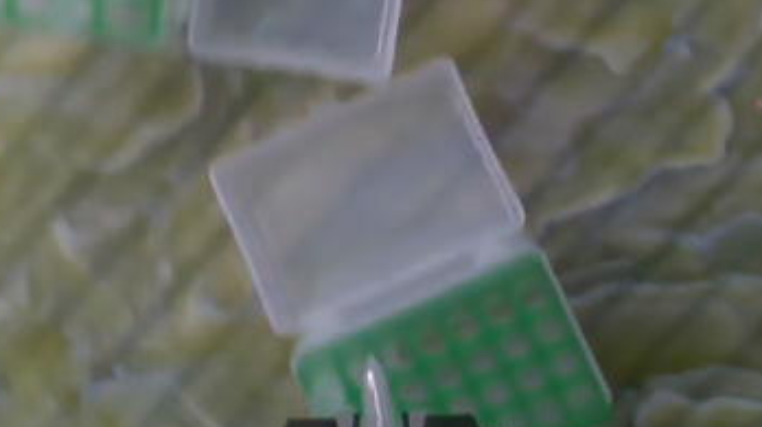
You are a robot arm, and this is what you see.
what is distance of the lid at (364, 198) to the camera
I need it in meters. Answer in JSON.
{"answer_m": 0.567}
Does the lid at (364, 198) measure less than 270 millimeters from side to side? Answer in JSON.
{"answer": true}
